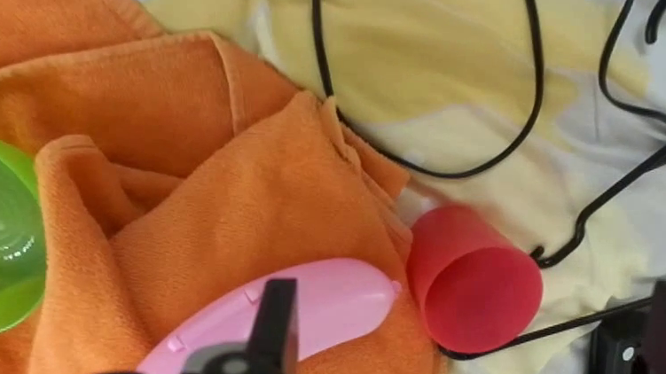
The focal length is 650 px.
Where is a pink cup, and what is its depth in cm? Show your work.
Pixel: (474, 276)
Opposite edges: (413, 243), (521, 330)
Apparent span = √((521 − 413)² + (330 − 243)²) = 139 px
True span ≈ 8.6 cm
Depth = focal length × true span / apparent span = 650 × 8.6 / 139 = 40.2 cm
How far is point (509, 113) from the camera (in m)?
0.43
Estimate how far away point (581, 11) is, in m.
0.40
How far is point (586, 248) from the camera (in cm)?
47.2
